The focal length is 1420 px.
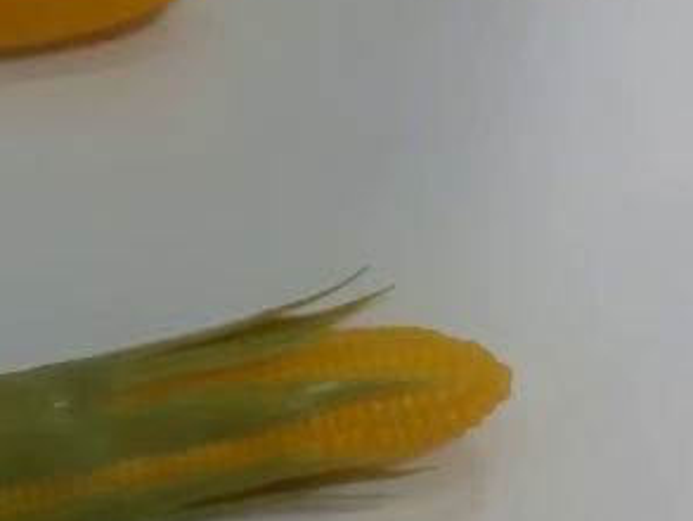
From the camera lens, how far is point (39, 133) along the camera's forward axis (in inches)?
18.25

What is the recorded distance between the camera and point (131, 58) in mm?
485

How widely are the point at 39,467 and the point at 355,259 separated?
0.128m

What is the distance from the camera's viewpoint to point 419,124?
472 mm

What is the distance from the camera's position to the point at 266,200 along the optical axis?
0.451 m

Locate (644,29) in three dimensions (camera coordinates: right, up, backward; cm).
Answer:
(10.1, 7.9, -49.9)

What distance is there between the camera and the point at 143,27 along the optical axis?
49.3 centimetres

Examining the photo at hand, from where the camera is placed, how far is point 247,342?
1.254 feet

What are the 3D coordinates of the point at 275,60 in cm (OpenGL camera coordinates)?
(-2.4, 6.8, -48.6)

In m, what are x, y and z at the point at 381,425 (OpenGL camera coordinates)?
(0.009, -0.043, -0.373)

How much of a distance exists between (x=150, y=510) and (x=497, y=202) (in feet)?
0.508

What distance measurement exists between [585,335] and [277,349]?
0.101 meters

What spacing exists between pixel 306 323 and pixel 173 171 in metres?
0.088

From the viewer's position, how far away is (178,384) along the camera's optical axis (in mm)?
366

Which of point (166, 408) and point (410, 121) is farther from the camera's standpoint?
point (410, 121)

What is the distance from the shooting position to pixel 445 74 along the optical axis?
485 mm

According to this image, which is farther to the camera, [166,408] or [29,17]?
[29,17]

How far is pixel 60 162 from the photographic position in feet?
1.499

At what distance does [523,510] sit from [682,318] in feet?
0.265

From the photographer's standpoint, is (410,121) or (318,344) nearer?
(318,344)

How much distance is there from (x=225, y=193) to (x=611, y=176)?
0.122 m
